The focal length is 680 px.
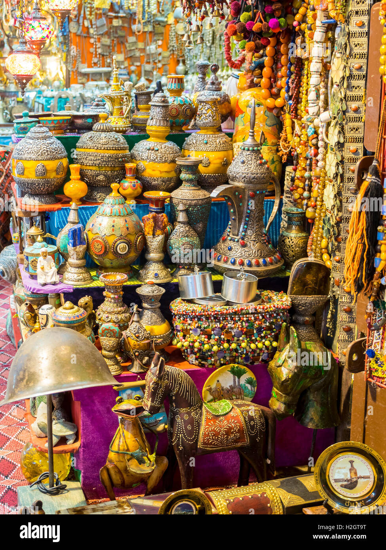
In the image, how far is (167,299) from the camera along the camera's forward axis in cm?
388

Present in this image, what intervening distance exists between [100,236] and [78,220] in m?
0.20

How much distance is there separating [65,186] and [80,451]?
1497 mm

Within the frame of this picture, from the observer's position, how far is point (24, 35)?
6.40m

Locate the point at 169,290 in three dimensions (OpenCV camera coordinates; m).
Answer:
(-0.13, 0.09, 3.84)

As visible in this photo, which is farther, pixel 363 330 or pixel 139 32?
pixel 139 32

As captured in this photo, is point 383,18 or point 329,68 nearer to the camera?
point 383,18

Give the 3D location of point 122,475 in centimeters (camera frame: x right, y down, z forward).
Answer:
(-34, 96, 326)

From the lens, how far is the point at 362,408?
3.22 meters

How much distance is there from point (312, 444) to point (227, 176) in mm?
1631

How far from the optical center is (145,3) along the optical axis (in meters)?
9.37

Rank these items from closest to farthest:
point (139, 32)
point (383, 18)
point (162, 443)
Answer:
point (383, 18) → point (162, 443) → point (139, 32)

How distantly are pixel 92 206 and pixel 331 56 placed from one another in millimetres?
1554

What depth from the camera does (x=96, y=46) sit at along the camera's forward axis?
955cm

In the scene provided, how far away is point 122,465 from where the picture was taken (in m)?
3.23

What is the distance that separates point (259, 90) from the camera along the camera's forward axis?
14.2 feet

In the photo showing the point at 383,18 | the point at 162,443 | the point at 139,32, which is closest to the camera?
the point at 383,18

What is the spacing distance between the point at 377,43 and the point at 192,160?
1247 mm

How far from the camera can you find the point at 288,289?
371cm

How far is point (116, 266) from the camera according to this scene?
377 centimetres

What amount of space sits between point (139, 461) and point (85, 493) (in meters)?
0.41

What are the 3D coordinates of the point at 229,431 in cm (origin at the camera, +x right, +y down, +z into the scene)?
(17, 75, 325)

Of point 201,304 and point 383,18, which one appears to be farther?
point 201,304
